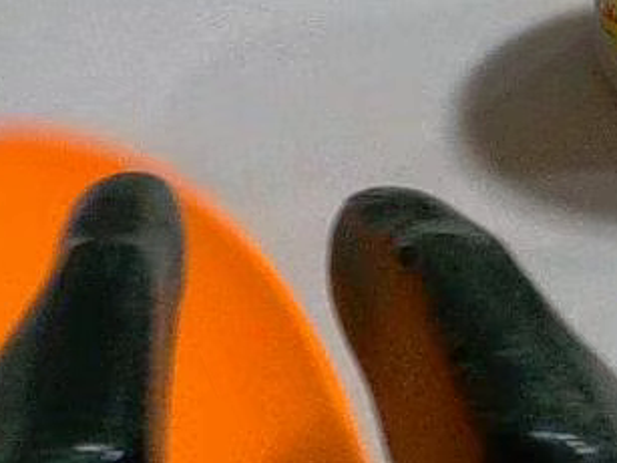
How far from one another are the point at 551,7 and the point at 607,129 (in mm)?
62

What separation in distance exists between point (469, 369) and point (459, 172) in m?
0.155

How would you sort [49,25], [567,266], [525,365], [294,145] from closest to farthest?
1. [525,365]
2. [567,266]
3. [294,145]
4. [49,25]

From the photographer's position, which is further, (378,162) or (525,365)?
(378,162)

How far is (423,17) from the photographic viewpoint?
0.274 meters

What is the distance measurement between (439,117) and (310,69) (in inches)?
2.09

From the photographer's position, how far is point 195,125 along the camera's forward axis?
262mm

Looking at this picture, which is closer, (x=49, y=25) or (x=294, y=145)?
(x=294, y=145)

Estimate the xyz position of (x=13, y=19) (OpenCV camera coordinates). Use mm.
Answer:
(-136, -98, 355)

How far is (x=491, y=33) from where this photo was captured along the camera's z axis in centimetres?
25.8

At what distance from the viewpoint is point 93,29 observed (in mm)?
327

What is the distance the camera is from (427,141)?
0.230 m

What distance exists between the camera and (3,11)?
0.364m

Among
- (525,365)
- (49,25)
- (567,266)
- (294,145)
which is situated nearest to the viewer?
(525,365)

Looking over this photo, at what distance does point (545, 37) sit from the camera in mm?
249

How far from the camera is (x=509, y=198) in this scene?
0.686ft

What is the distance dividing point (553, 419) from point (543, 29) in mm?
208

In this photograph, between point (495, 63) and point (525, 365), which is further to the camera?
point (495, 63)

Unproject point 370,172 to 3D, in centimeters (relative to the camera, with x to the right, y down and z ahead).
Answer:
(1.7, -1.7, 22.7)

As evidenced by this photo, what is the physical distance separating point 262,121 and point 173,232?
170 mm

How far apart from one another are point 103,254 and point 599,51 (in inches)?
7.20

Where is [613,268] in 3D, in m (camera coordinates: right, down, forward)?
(0.066, 0.008, 0.190)

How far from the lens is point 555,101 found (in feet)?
0.748
